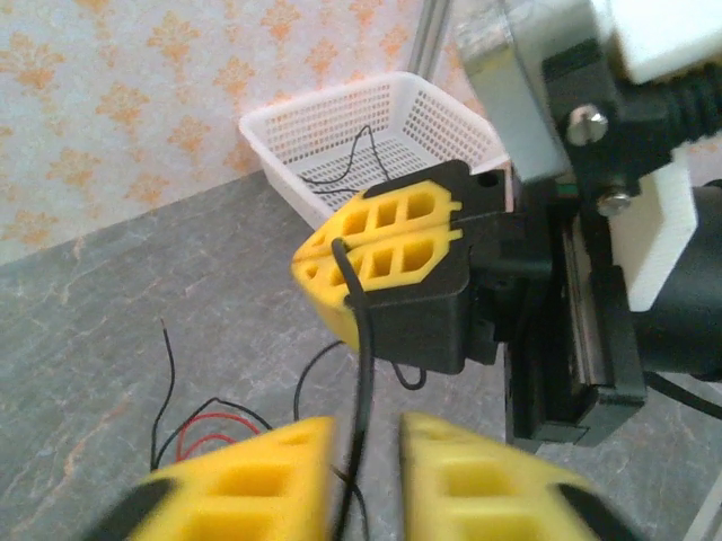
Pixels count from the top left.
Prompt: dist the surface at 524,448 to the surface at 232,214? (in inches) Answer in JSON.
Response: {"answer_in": 22.3}

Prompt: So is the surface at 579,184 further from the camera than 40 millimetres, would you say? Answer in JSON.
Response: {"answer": true}

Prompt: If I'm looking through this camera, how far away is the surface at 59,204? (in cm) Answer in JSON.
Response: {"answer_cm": 53.2}

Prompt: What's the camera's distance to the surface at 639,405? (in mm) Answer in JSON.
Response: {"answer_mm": 93}

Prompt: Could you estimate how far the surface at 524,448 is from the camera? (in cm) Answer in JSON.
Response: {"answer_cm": 14.0}

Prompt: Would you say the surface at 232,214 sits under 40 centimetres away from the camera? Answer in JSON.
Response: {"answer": false}

